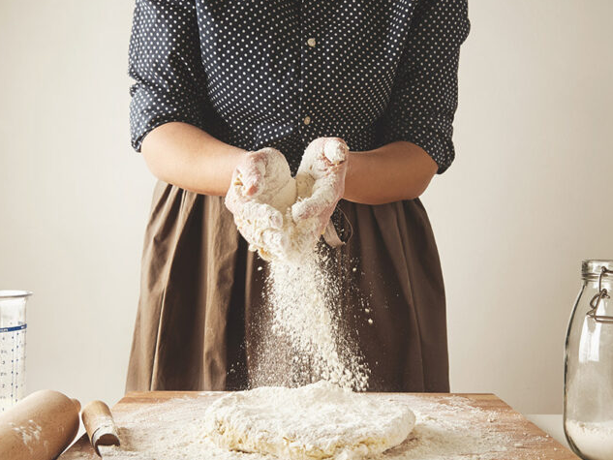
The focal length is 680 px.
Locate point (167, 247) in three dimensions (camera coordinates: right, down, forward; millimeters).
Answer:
(-274, 34, 1344)

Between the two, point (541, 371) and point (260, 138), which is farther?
point (541, 371)

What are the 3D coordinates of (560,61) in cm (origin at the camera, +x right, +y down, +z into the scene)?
(83, -55, 225)

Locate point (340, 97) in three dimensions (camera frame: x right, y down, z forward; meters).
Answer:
(0.06, -0.24, 1.26)

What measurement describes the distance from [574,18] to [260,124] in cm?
145

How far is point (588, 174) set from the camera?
2287 mm

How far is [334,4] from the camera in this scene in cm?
127

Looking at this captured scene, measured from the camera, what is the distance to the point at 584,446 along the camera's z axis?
80 cm

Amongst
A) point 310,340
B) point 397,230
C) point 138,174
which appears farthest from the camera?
point 138,174

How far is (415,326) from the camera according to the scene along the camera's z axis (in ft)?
4.22

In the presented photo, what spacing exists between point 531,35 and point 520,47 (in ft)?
0.17

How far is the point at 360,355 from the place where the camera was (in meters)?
1.25

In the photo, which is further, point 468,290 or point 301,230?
point 468,290

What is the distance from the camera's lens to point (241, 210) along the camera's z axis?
0.90m

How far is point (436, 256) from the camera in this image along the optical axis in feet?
4.57

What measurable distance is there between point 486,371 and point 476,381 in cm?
5

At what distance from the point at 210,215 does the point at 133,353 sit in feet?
1.02

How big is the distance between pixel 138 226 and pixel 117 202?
0.10 m

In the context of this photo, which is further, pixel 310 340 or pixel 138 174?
pixel 138 174

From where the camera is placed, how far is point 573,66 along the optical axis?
225cm

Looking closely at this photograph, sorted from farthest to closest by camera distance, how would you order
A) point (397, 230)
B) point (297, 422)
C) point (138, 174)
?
1. point (138, 174)
2. point (397, 230)
3. point (297, 422)

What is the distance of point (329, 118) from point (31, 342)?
1.50m

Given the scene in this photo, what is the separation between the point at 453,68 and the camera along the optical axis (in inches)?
52.5
